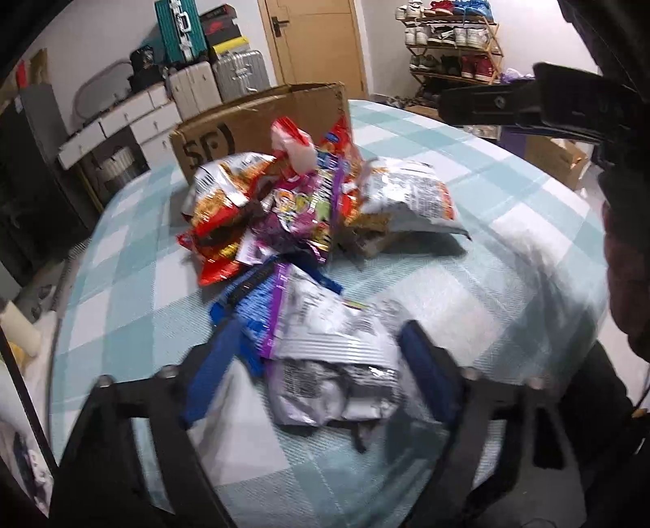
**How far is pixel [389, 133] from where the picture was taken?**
It's roughly 42.5 centimeters from the lens.

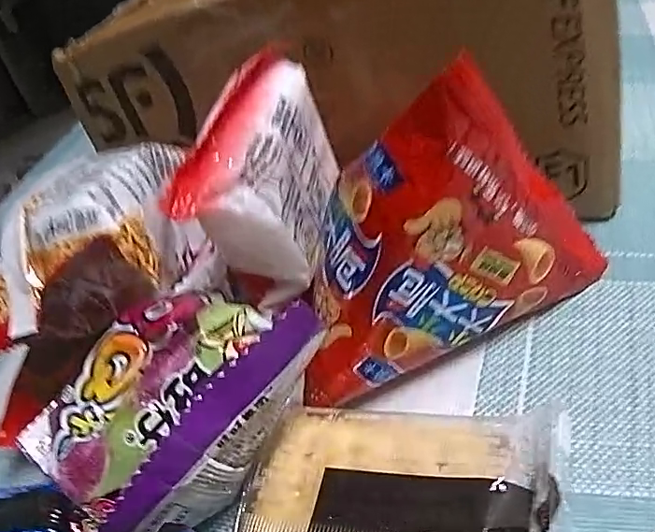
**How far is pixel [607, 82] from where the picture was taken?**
It's roughly 16.5 centimeters from the lens.

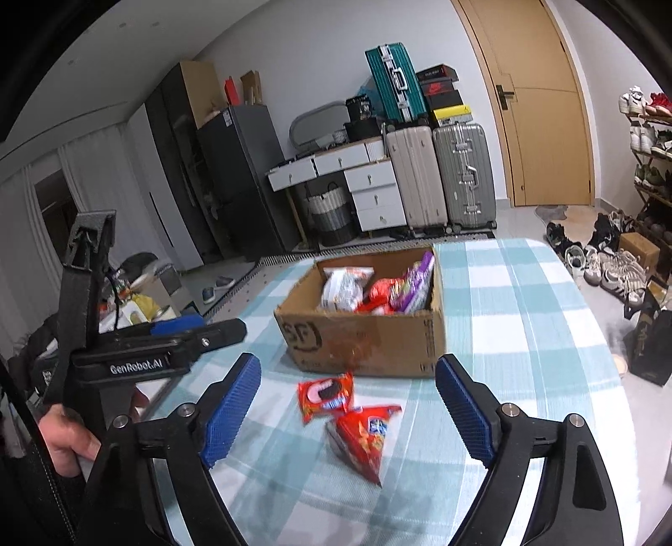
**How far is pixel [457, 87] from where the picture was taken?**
It's roughly 159.8 centimeters from the lens.

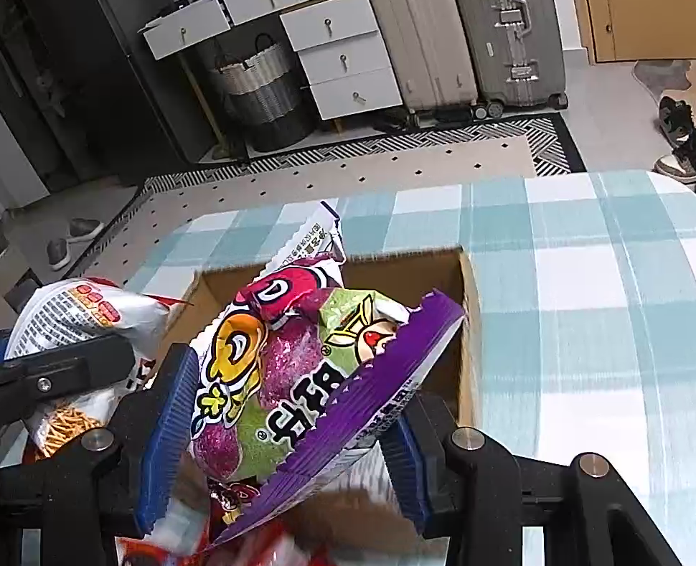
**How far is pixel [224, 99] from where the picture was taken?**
It's roughly 208.3 centimeters from the lens.

